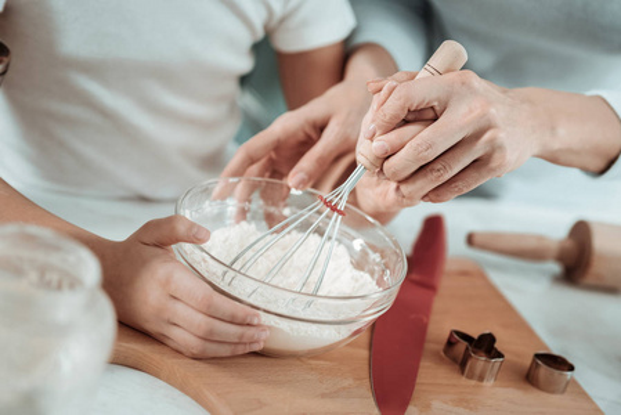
- Quick one: depth of the metal whisk @ [340, 195]? Report lengths in millimetres.
- 731 mm.
- What is the distance between the metal cookie cutter @ [475, 356] and the metal whisk @ [340, 195], measured point to point? Report lengths in millimetres.
- 178 mm.
- which of the glass mixing bowl and the metal cookie cutter @ [475, 356] does the camera see from farther away
- The metal cookie cutter.
